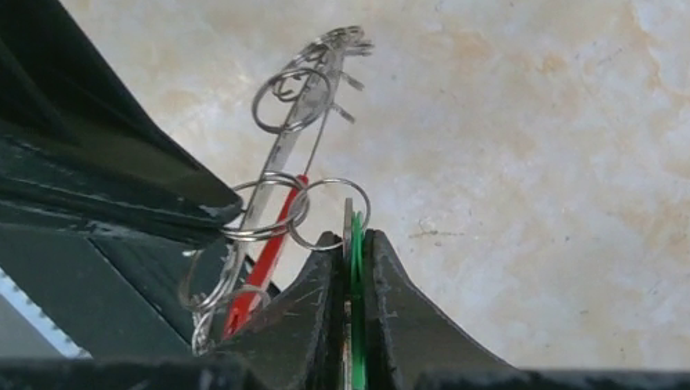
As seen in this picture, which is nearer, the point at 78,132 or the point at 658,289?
the point at 78,132

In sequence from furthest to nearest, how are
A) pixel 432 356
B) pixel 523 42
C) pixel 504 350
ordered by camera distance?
pixel 504 350 → pixel 523 42 → pixel 432 356

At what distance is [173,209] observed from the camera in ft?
0.42

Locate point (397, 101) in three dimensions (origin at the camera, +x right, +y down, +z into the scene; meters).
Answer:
(0.030, -0.054, 0.339)

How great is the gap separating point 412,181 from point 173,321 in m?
0.17

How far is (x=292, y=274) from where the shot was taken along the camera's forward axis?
369 millimetres

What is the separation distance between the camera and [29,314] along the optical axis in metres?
0.38

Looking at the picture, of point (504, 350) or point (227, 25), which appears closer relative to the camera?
point (227, 25)

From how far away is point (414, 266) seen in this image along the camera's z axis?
0.37 m

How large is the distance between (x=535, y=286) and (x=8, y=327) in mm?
323

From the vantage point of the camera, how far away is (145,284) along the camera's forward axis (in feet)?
1.21

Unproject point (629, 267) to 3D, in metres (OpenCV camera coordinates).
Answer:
(0.176, 0.045, 0.363)

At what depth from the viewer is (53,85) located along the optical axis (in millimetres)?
137

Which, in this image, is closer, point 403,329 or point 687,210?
point 403,329

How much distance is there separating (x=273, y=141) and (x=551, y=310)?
0.20m

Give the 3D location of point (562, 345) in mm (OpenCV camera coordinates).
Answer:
(138, 95, 379)

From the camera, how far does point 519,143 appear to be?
343mm

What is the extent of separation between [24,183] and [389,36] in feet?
0.80

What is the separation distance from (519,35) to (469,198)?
0.323ft

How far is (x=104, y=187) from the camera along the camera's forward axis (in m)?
0.12

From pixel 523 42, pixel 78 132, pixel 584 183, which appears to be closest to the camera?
pixel 78 132

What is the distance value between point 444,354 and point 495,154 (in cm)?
28.4

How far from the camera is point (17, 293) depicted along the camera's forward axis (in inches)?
14.62
